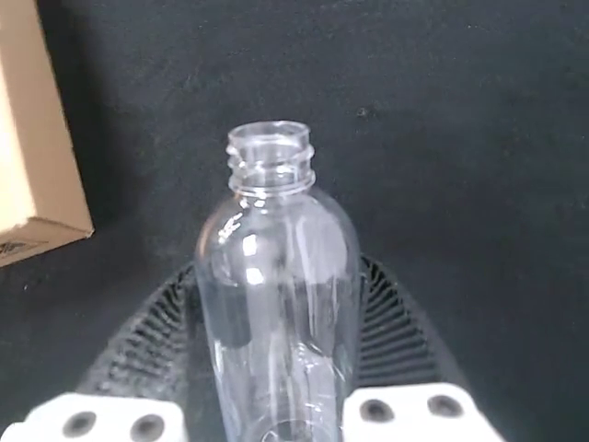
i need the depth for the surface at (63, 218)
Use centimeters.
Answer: 19.4 centimeters
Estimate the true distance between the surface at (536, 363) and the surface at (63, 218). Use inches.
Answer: 9.2 inches
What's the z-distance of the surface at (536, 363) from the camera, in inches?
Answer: 7.9 inches
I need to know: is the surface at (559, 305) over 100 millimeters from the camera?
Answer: Yes
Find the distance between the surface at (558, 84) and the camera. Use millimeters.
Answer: 223 millimeters
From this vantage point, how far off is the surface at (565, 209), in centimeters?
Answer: 21.2 centimeters
